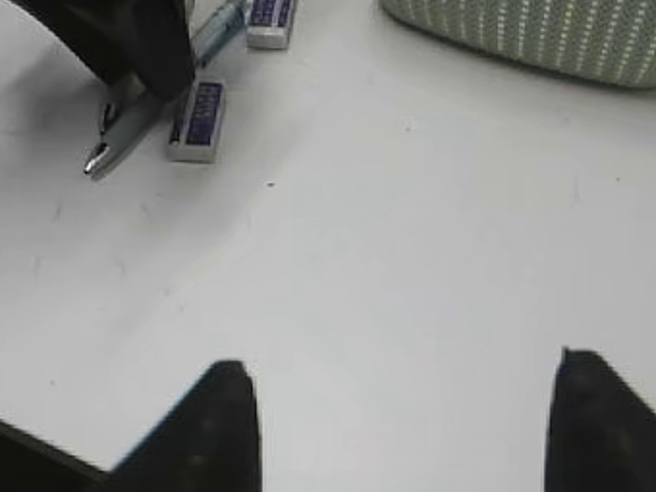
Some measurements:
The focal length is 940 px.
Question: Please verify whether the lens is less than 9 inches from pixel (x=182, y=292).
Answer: no

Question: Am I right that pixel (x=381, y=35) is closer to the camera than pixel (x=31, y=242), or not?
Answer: no

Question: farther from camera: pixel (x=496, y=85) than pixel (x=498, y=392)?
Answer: yes

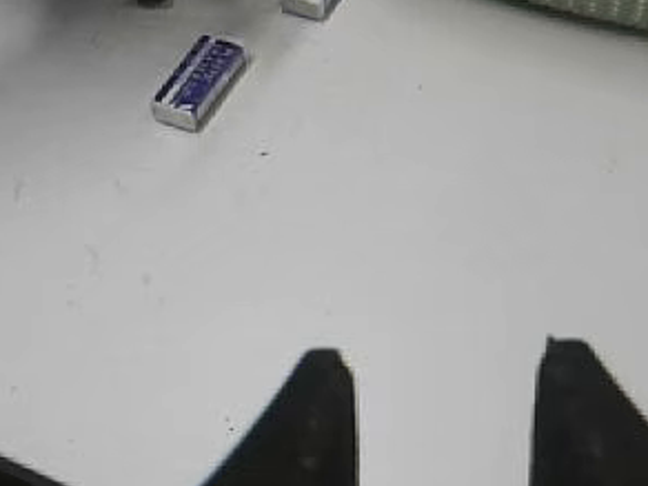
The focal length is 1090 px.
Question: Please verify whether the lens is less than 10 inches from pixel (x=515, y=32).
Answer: no

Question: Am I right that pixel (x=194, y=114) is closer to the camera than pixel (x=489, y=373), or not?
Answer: no

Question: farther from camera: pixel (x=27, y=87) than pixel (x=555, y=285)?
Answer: yes

